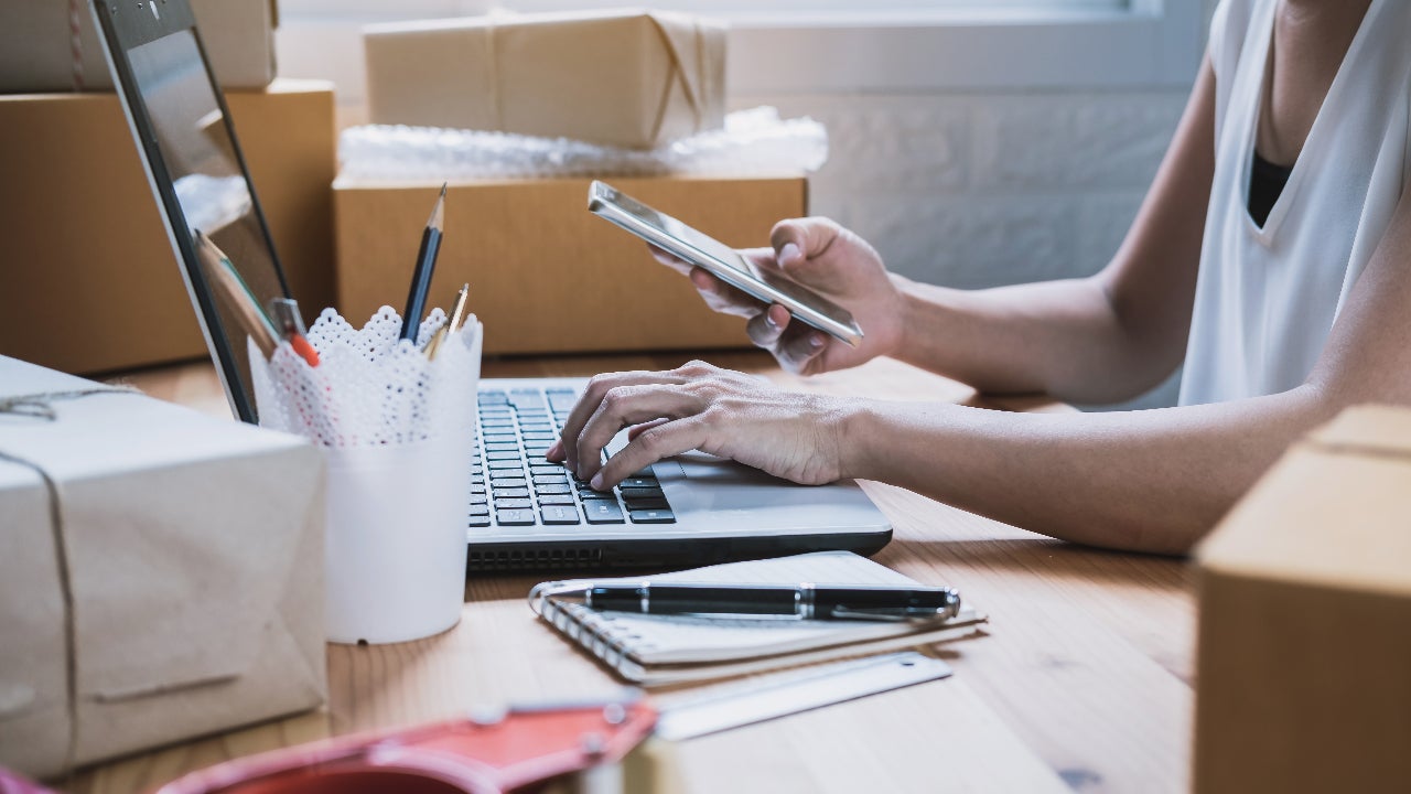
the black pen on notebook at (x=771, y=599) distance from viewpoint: 81.1 cm
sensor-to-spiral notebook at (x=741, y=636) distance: 79.4 cm
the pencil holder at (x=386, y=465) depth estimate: 78.0 cm
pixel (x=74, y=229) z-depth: 118.3 cm
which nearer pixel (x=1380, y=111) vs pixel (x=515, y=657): Pixel (x=515, y=657)
